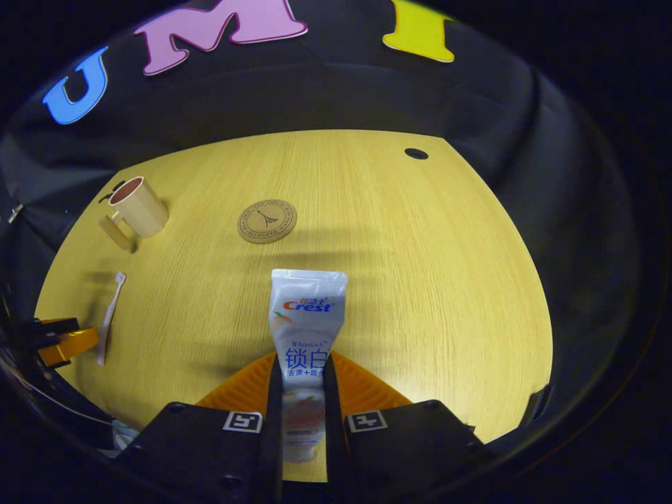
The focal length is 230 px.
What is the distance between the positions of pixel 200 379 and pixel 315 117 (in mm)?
632

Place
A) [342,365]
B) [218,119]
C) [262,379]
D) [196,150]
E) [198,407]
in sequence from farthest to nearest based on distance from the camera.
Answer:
[196,150]
[218,119]
[342,365]
[262,379]
[198,407]

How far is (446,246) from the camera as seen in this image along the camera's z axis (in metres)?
0.306

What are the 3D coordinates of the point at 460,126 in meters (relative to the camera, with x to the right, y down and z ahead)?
(0.369, -0.396, 0.470)

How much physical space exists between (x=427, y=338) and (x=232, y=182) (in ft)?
1.440

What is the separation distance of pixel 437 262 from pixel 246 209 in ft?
0.989

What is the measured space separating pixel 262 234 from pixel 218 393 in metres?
0.257

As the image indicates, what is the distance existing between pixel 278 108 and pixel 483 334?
0.635m

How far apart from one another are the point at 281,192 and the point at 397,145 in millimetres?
327

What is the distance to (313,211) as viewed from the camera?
34.1 cm

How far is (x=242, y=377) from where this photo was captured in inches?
3.81

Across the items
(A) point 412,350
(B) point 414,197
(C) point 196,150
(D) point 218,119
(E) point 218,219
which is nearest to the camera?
(A) point 412,350

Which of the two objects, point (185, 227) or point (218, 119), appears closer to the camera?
point (185, 227)

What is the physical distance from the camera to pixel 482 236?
1.058ft

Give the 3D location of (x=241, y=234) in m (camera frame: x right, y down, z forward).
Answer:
(-0.135, -0.029, 0.305)

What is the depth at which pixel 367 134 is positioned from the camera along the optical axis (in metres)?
0.517

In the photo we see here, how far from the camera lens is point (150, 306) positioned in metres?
0.225

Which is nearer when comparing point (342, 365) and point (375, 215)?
point (342, 365)

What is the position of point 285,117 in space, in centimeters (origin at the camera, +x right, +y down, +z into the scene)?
(-11.1, -38.6, 46.6)

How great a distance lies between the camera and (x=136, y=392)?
0.472 ft

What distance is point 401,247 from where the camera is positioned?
302mm

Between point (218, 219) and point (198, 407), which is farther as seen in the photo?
point (218, 219)

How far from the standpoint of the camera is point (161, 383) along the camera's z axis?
163 mm
